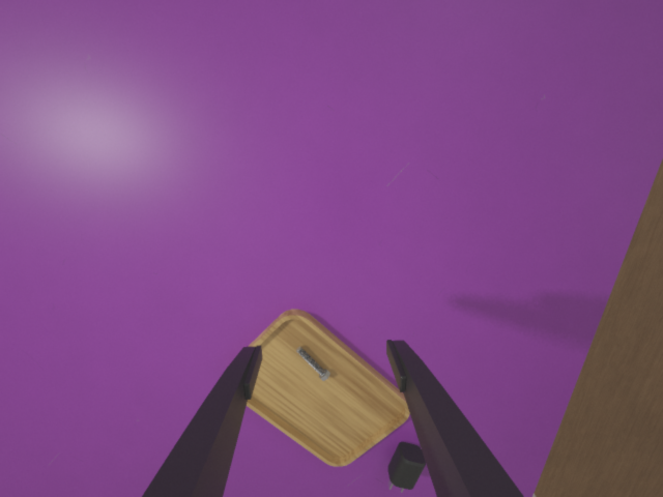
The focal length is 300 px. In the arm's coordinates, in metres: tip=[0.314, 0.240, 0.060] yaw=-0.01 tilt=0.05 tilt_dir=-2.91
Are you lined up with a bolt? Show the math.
Bolt: pixel (314, 364)
Where the gripper would land: (329, 262)
Error right in the picture ≈ -0.015 m
Error up in the picture ≈ -0.094 m
Picture right, in the arm's axes = (cos(yaw), sin(yaw)) = (cos(-0.01), sin(-0.01)) = (1.000, -0.010)
Picture up, in the arm's axes = (-sin(yaw), cos(yaw)) = (0.010, 1.000)
Move = error right × picture right + error up × picture up = -0.015 × (1.000, -0.010) + (-0.094) × (0.010, 1.000) = (-0.016, -0.094) m
New position = tip + move = (0.314, 0.240) + (-0.016, -0.094) = (0.298, 0.146) m
Length of the move = √((-0.016)² + (-0.094)²) = 0.095 m
Lined up (within 0.02 m)? 0.095 ≥ 0.02, so no
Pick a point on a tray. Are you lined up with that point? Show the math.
Tray: pixel (317, 404)
Where the gripper would land: (329, 262)
Error right in the picture ≈ -0.015 m
Error up in the picture ≈ -0.145 m
Picture right, in the arm's axes = (cos(yaw), sin(yaw)) = (cos(-0.01), sin(-0.01)) = (1.000, -0.010)
Picture up, in the arm's axes = (-sin(yaw), cos(yaw)) = (0.010, 1.000)
Move = error right × picture right + error up × picture up = -0.015 × (1.000, -0.010) + (-0.145) × (0.010, 1.000) = (-0.016, -0.145) m
New position = tip + move = (0.314, 0.240) + (-0.016, -0.145) = (0.298, 0.095) m
Length of the move = √((-0.016)² + (-0.145)²) = 0.146 m
Lined up (within 0.02 m)? 0.146 ≥ 0.02, so no
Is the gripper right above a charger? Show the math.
Charger: pixel (405, 466)
Where the gripper would land: (329, 262)
Error right in the picture ≈ 0.070 m
Error up in the picture ≈ -0.199 m
Picture right, in the arm's axes = (cos(yaw), sin(yaw)) = (cos(-0.01), sin(-0.01)) = (1.000, -0.010)
Picture up, in the arm's axes = (-sin(yaw), cos(yaw)) = (0.010, 1.000)
Move = error right × picture right + error up × picture up = 0.070 × (1.000, -0.010) + (-0.199) × (0.010, 1.000) = (0.068, -0.200) m
New position = tip + move = (0.314, 0.240) + (0.068, -0.200) = (0.382, 0.040) m
Length of the move = √(0.068² + (-0.200)²) = 0.211 m
Lined up (within 0.02 m)? 0.211 ≥ 0.02, so no
